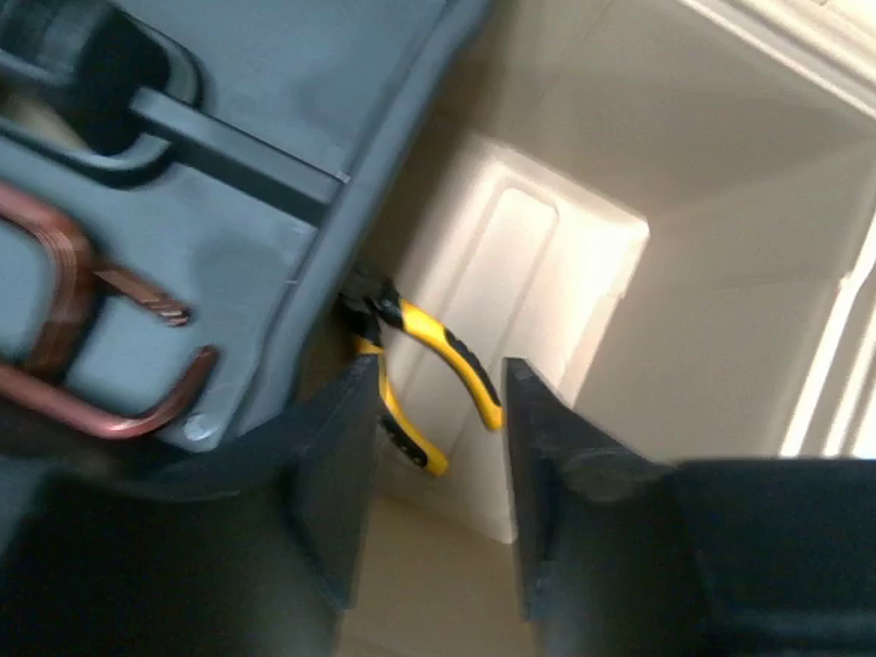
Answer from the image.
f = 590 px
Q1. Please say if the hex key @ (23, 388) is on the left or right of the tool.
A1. left

